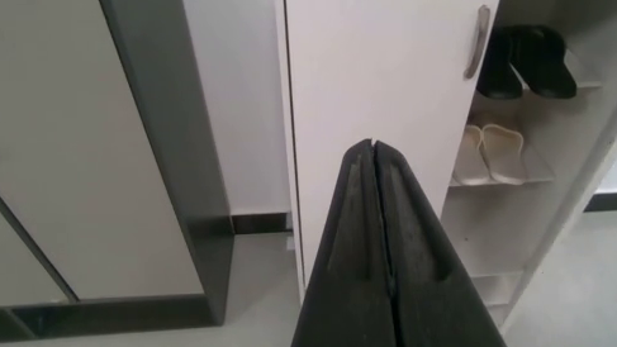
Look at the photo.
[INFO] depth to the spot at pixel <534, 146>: 0.910 meters.
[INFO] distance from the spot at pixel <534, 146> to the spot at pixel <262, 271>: 0.749 meters.
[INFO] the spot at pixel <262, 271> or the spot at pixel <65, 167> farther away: The spot at pixel <262, 271>.
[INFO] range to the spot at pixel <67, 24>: 0.514 meters.
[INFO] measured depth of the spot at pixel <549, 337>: 0.987 meters.
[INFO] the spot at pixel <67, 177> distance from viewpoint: 0.682 meters.
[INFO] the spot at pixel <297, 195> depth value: 0.727 meters.
